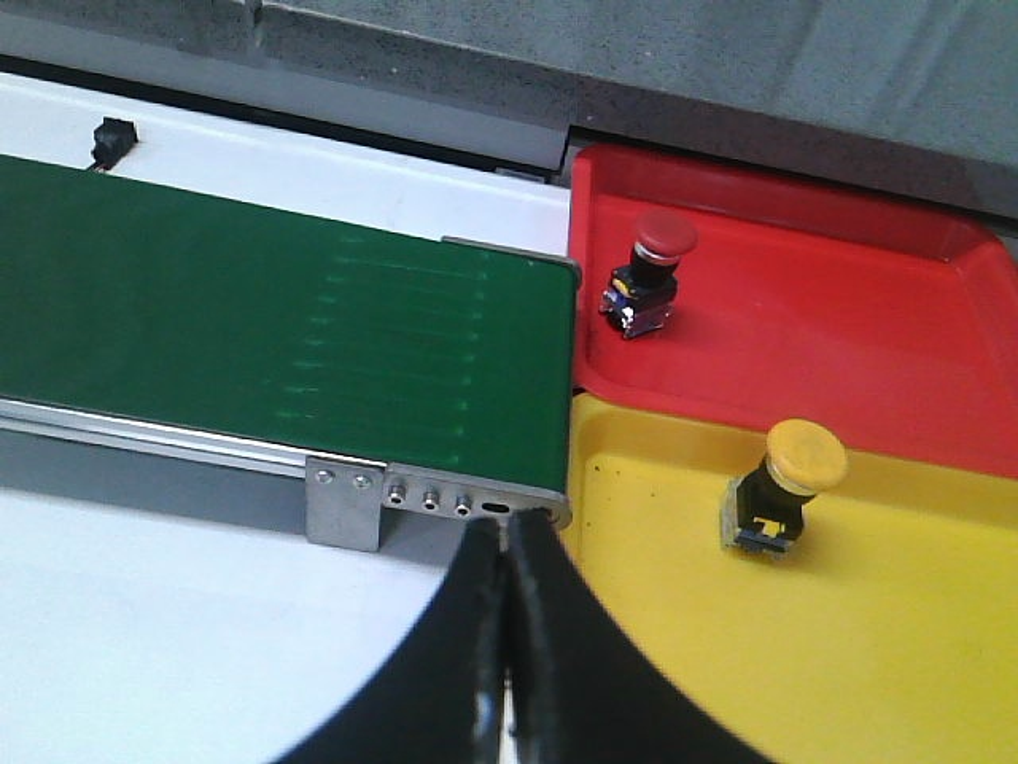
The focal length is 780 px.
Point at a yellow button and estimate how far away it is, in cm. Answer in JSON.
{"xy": [807, 460], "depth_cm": 35.5}
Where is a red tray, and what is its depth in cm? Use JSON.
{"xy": [853, 311], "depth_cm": 55.2}
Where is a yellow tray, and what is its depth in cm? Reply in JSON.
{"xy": [861, 648], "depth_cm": 38.1}
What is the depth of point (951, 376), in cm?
52.1
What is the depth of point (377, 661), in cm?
34.3
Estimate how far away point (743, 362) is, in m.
0.499
